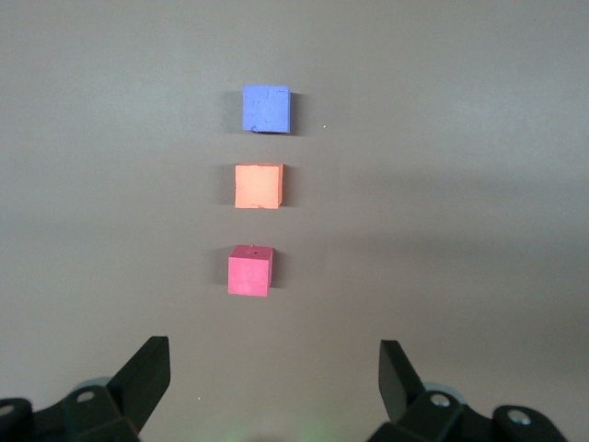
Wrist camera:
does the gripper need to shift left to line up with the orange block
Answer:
yes
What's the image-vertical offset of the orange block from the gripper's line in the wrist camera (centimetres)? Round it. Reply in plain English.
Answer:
In the gripper's frame, the orange block sits relative to its pointing line, up or down, at 9 cm up.
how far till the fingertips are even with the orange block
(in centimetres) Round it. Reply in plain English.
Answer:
The gripper's remaining advance to be level with the orange block is 34 cm.
